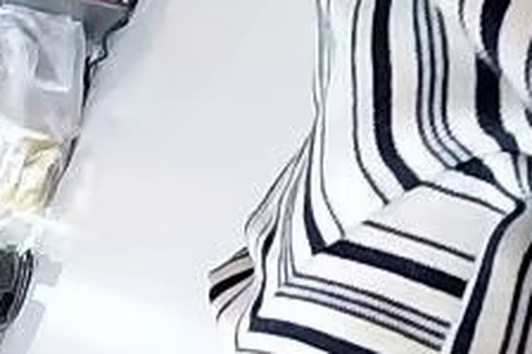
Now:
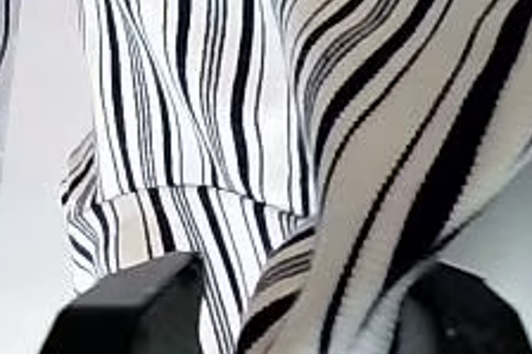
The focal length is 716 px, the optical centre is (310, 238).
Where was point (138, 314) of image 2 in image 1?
on the gripper
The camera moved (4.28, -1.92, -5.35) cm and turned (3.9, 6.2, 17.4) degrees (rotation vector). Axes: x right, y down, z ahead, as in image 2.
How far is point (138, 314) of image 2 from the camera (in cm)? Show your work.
Same point in image 1: it moves with the camera, so can't triangulate
Estimated depth ≈ 7.4 cm
